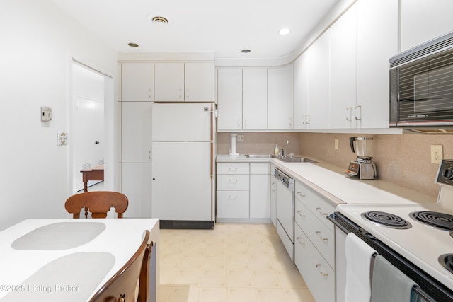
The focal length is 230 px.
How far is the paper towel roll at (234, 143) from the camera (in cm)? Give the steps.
Endpoints: (233, 133), (234, 155)
Actual size ≈ 33.5 cm
Apparent size = √((234 − 233)² + (155 − 133)²) = 22 px
Distance = focal length × actual size ÷ apparent size = 230 × 33.5 ÷ 22 = 350.2 cm
